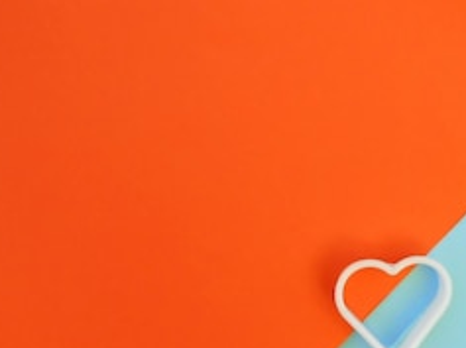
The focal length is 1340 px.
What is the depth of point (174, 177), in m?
0.698
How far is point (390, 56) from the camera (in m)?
0.706
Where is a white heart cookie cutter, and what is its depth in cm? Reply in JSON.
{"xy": [417, 323], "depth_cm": 68.7}
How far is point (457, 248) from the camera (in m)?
0.700
